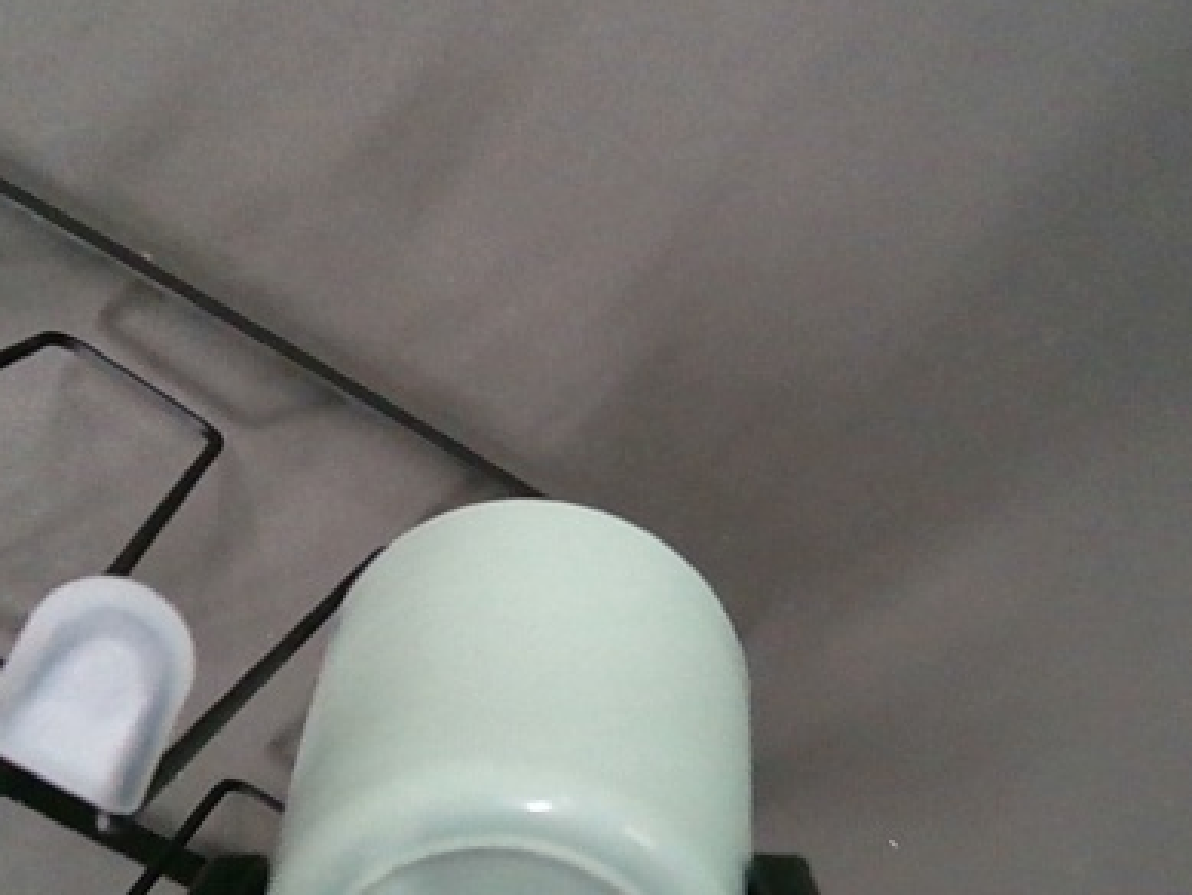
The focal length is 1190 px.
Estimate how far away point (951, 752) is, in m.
0.309
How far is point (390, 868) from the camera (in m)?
0.127
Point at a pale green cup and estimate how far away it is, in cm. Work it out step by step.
Pixel: (507, 853)
Edge pixels: (286, 813), (746, 884)
Apparent span = √((746 - 286)² + (884 - 813)²) = 465 px
Physical span ≈ 5.4 cm
Depth = focal length × physical span / apparent span = 1190 × 5.4 / 465 = 13.8 cm
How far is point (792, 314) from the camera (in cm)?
27.6
